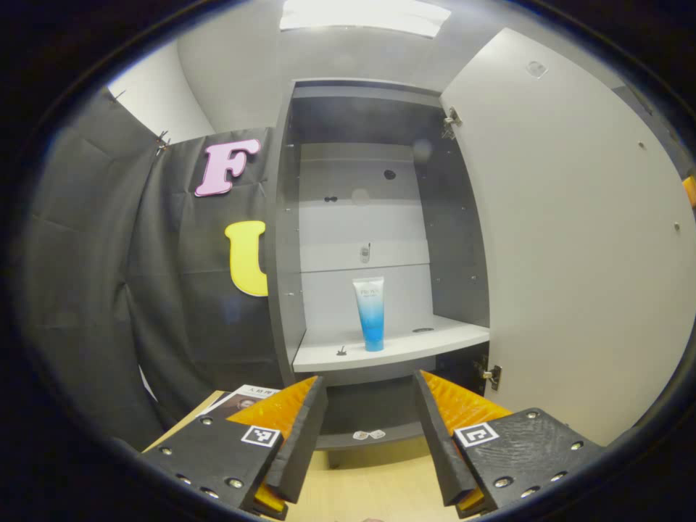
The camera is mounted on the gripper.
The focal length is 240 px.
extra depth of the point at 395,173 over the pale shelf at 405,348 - 10 inches
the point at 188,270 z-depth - 24 inches
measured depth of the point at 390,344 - 13 inches
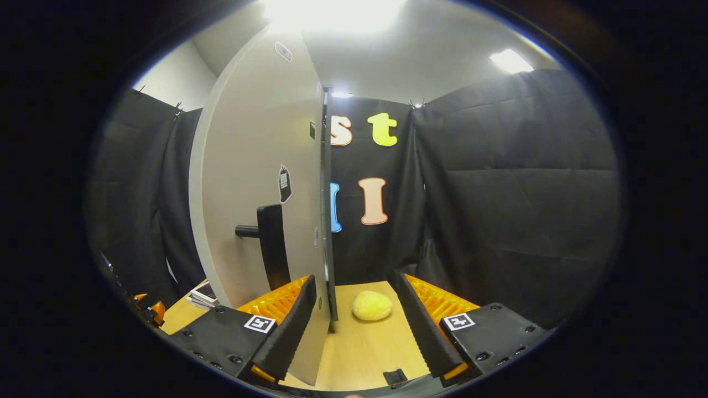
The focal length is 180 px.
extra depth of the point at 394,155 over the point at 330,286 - 21 inches
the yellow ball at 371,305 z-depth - 20 inches
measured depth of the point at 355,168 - 35 inches
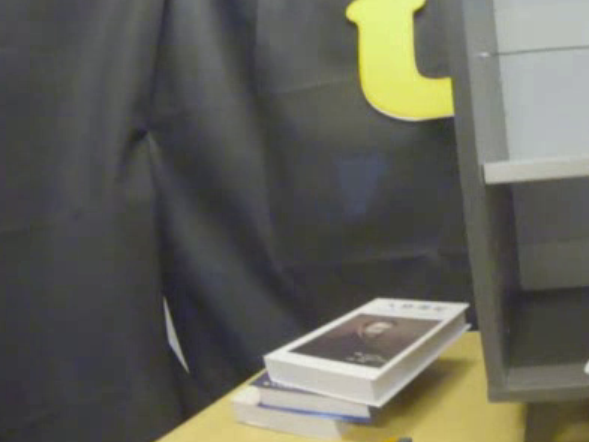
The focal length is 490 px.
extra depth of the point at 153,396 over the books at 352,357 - 27 inches
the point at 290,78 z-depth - 40 inches
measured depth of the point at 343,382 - 17 inches
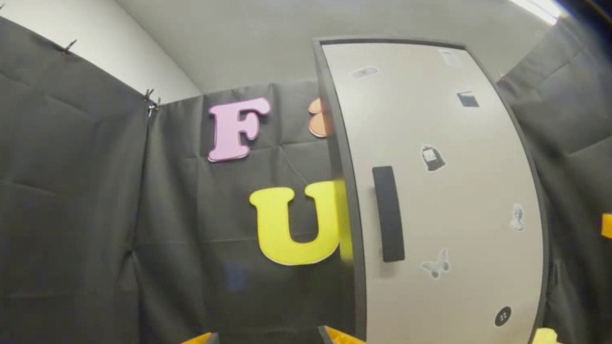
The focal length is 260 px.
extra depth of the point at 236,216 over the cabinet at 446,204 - 26 inches
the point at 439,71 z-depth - 18 inches
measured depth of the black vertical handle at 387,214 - 14 inches
